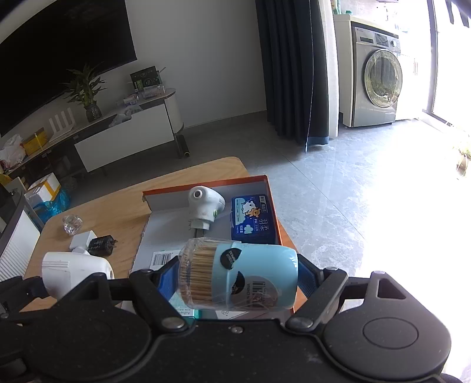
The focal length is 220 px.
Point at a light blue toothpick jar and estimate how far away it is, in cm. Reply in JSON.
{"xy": [253, 271], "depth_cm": 10.8}
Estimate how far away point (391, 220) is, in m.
0.78
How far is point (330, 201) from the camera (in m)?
0.91
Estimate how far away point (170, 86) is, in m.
1.36
